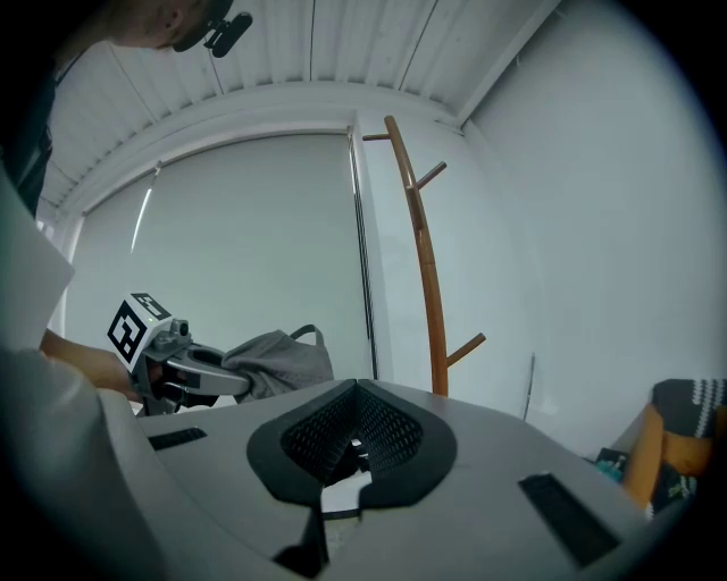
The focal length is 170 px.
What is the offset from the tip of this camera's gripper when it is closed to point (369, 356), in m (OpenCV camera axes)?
(0.040, 0.301, 0.775)

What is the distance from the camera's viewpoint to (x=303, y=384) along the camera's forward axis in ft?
0.693

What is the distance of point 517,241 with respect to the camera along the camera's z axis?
0.880 metres

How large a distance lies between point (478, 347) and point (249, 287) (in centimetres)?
122.5

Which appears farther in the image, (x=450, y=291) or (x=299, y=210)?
(x=299, y=210)

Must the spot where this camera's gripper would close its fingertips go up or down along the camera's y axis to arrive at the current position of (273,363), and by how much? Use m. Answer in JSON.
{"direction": "down", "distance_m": 0.042}

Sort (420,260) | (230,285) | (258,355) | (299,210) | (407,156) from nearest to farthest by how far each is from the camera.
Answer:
(258,355) → (420,260) → (407,156) → (230,285) → (299,210)

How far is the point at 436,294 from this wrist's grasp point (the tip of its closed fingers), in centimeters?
25.6

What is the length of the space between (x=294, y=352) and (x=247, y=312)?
29.44 inches

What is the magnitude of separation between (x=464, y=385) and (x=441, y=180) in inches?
44.22

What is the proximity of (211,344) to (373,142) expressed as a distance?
1461 millimetres

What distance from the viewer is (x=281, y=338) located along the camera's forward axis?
247mm

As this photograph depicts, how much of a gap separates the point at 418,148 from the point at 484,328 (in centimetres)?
114.4

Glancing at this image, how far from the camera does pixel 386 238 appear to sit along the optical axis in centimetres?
72.9

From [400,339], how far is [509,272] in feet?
2.679

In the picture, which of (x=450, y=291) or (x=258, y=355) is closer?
(x=258, y=355)

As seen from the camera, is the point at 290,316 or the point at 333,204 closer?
the point at 290,316

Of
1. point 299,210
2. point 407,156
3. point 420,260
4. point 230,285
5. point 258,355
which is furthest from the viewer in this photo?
point 299,210

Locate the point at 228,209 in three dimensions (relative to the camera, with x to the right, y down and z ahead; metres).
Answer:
(-0.823, -0.499, 0.834)

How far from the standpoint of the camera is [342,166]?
991mm

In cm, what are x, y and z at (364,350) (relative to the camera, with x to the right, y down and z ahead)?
(0.3, 31.5, 88.1)

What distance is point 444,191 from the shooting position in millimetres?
853

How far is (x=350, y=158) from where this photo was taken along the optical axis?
100.6cm

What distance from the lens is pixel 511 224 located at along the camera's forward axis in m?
0.900

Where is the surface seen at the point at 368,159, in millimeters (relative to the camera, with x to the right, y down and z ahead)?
(27, -702, 785)

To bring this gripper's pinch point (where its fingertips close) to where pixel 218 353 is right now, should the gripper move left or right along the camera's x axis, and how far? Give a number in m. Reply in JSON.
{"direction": "left", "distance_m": 0.200}

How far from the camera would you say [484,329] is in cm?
76.6
